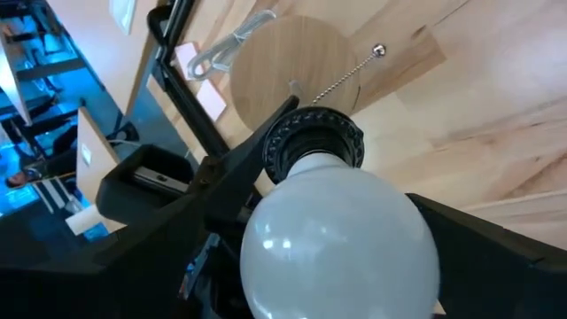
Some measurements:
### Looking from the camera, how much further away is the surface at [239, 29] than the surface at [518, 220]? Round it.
0.13 m.

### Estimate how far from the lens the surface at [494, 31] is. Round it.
0.29 m.

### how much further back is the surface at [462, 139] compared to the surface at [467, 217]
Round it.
0.27 m.

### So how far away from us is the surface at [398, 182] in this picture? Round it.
0.44 m.

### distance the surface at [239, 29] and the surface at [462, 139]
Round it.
0.38 m.

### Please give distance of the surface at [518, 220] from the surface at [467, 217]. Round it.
0.37 m.

